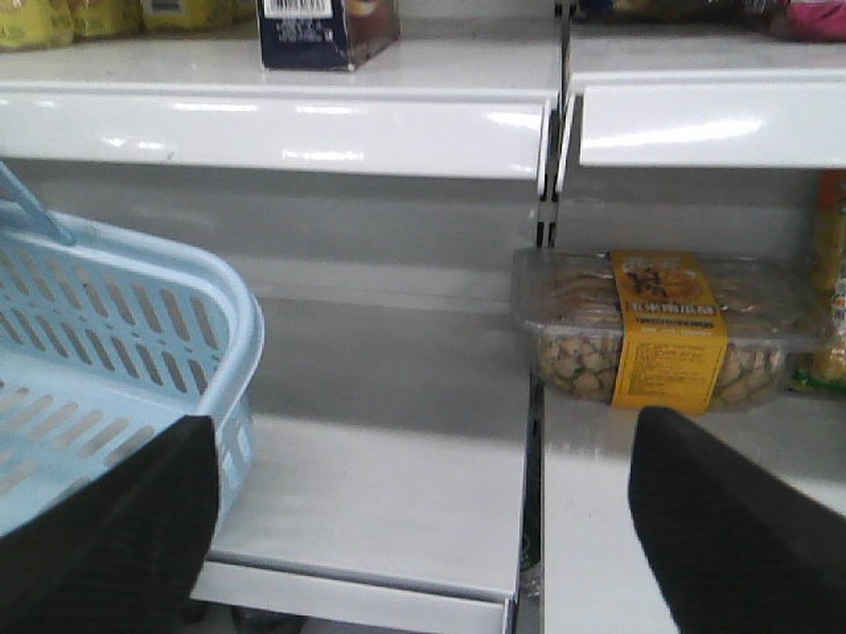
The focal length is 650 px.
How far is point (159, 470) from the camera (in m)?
0.09
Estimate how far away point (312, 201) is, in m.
0.68
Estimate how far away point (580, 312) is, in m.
0.53
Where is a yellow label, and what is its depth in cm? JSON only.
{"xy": [674, 326], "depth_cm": 49.8}
